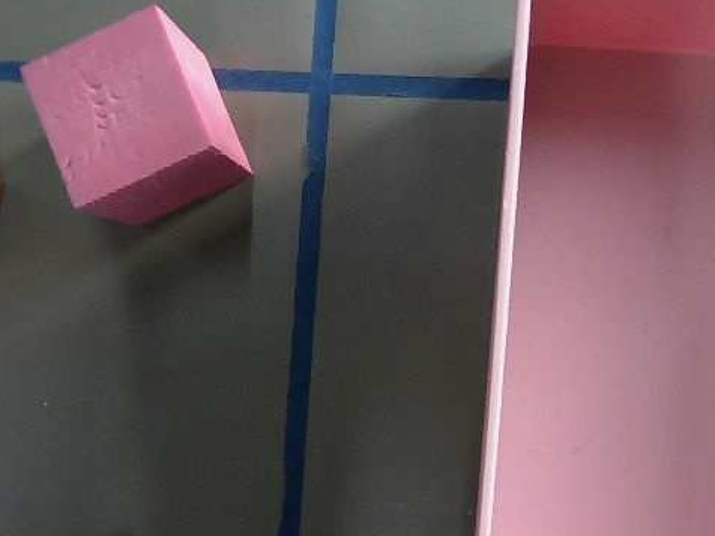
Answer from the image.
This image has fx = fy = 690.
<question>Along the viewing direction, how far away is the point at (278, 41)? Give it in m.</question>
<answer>0.328m</answer>
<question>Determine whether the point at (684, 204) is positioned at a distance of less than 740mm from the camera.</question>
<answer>yes</answer>
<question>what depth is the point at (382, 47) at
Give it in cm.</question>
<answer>32.3cm</answer>
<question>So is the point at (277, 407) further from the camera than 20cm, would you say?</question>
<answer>yes</answer>
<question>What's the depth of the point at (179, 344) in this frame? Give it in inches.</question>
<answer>12.8in</answer>
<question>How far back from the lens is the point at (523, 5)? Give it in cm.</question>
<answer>21.6cm</answer>
